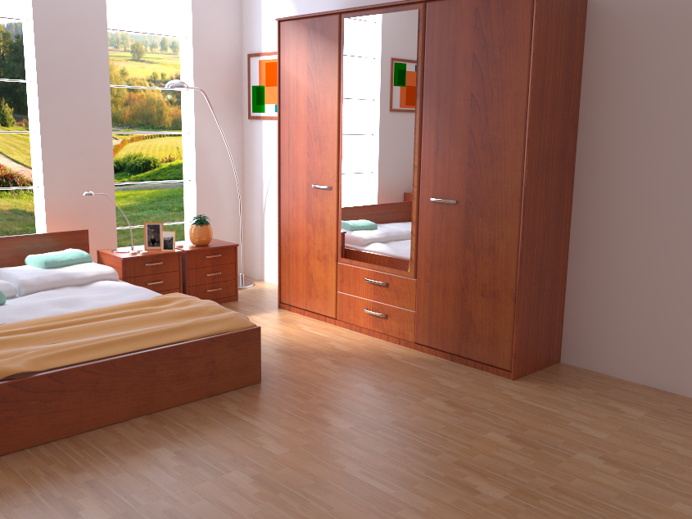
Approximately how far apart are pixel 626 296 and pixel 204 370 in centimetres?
219

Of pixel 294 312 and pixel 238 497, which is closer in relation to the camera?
pixel 238 497

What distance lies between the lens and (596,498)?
2.60 meters

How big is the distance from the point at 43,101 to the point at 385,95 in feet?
7.81

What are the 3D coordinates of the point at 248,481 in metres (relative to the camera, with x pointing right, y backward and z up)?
(-0.36, -2.70, -0.82)

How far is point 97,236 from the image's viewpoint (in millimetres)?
5350

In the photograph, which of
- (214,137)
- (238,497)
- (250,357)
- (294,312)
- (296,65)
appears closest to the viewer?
(238,497)

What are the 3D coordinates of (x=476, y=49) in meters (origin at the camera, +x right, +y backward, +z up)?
(0.67, -3.74, 1.08)

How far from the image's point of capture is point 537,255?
3.78 m

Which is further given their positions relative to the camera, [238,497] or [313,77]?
[313,77]

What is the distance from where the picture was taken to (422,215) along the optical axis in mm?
4138

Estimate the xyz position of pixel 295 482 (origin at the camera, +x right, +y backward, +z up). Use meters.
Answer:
(-0.19, -2.69, -0.83)

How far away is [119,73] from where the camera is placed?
720 cm

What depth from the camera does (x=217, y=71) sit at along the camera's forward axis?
5837 mm

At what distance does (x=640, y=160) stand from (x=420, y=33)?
4.46ft

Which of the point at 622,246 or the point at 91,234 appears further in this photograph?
the point at 91,234

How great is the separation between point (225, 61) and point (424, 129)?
8.06 feet

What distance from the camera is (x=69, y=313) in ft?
12.1

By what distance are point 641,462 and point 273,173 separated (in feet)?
12.4

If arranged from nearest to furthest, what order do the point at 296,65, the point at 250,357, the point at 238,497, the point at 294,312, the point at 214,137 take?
the point at 238,497 → the point at 250,357 → the point at 296,65 → the point at 294,312 → the point at 214,137

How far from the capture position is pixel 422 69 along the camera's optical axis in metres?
4.02

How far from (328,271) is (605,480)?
2454 mm

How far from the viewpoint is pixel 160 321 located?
143 inches
